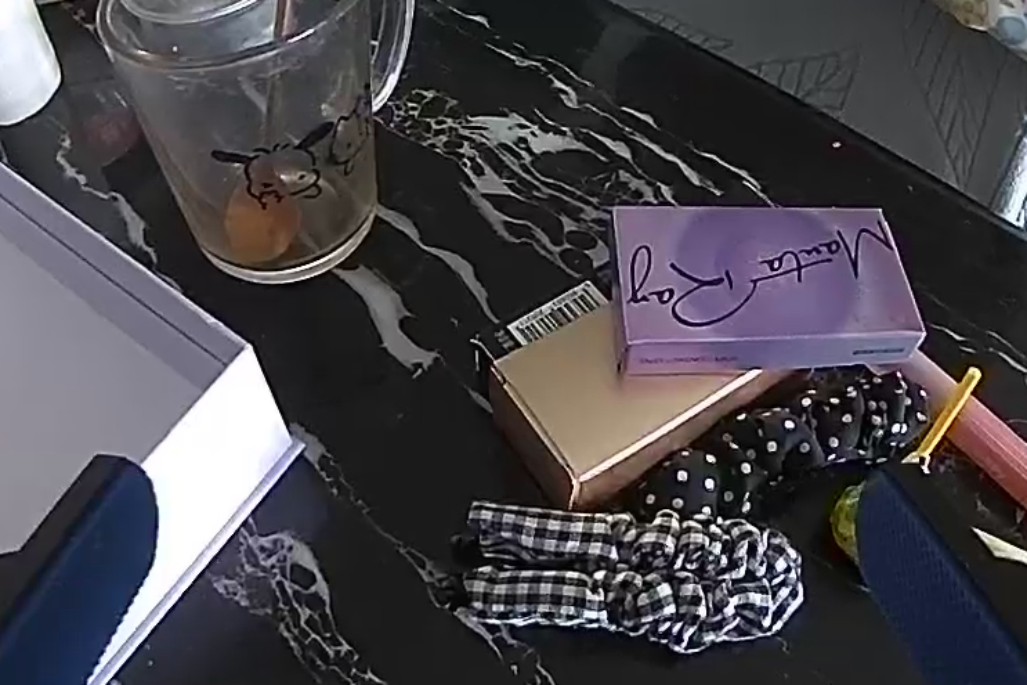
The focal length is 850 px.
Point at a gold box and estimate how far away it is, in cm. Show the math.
Pixel: (626, 421)
Opposite edges: (579, 315), (673, 452)
Span in the image = √((673 - 579)² + (452 - 315)²) = 166 px
Actual span ≈ 4.8 cm
Distance = focal length × actual span / span in the image = 850 × 4.8 / 166 = 24.6 cm
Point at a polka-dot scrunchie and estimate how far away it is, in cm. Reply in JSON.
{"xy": [802, 436], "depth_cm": 23.3}
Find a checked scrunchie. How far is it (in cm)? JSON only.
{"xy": [626, 576], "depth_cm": 20.6}
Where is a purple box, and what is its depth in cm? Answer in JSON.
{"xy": [766, 289], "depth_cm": 23.2}
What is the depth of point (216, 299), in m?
0.30
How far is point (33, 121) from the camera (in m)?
0.37
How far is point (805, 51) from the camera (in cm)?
51.0
